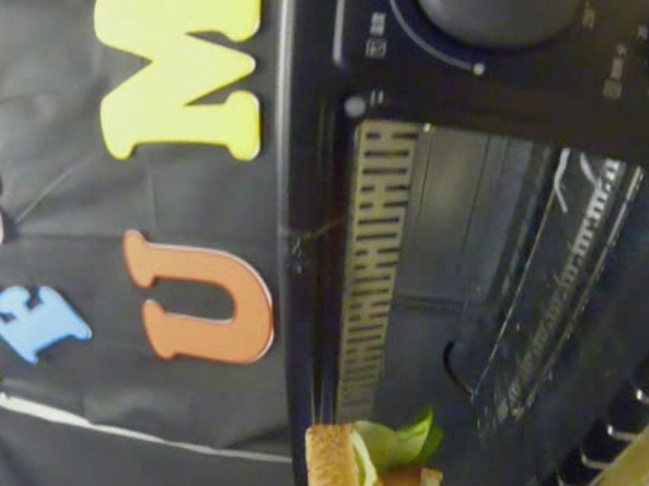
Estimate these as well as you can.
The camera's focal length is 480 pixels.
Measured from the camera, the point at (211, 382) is 957 millimeters away.
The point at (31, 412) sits 1186 millimeters from the camera.
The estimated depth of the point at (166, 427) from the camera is 1083 millimeters.
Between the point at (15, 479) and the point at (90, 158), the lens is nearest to the point at (90, 158).
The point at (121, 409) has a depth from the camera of 1103 millimeters.
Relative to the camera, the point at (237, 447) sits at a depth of 1043 millimeters.
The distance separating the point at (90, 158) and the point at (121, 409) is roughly 758 millimeters.
